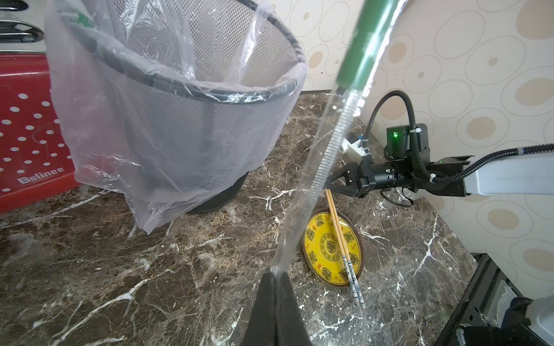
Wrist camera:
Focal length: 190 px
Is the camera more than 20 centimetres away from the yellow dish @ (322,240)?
yes
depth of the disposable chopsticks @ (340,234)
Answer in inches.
It's 16.7 inches away.
